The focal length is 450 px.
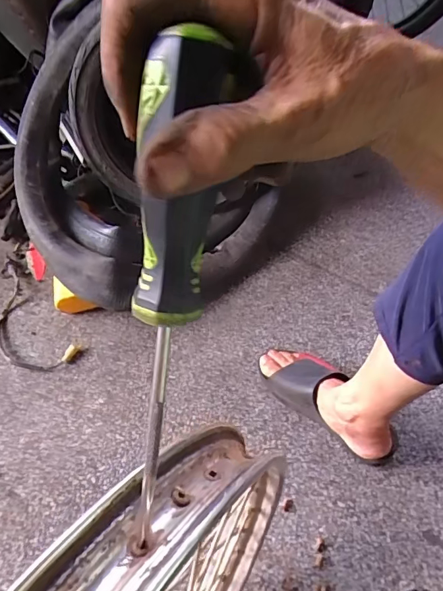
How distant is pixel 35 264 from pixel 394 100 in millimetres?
844

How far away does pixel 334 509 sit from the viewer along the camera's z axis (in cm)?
64.5

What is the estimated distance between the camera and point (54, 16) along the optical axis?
0.91 m

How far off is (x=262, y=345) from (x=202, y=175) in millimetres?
672

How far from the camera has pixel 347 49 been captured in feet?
0.51

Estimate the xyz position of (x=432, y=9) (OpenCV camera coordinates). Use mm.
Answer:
(636, -863, 1372)

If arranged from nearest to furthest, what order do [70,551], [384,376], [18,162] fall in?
[70,551] → [384,376] → [18,162]

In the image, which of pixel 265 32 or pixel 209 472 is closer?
pixel 265 32

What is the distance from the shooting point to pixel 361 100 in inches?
6.32

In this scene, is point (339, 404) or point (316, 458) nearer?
point (339, 404)

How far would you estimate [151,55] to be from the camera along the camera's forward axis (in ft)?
0.50

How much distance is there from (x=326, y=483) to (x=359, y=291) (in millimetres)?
377

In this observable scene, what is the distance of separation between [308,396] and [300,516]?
0.546 feet

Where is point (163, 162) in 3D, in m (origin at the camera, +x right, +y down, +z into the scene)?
(-0.018, -0.041, 0.141)

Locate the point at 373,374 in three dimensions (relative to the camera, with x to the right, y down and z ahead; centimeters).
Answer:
(17.5, 9.1, 52.4)

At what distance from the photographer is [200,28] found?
0.14 meters

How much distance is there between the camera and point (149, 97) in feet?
0.50

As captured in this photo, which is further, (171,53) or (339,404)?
(339,404)

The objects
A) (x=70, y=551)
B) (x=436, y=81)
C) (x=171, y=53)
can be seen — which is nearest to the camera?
(x=171, y=53)

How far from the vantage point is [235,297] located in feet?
2.84

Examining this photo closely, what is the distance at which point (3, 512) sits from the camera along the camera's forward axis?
2.067 feet

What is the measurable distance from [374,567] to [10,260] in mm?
803

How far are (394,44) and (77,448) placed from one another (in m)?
0.67
